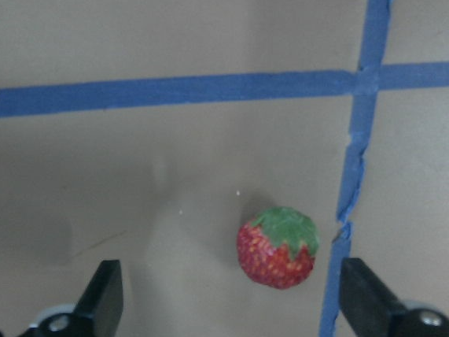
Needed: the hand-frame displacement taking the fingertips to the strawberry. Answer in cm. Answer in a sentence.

That's 1.9 cm right, 1.5 cm up and 0.5 cm back.

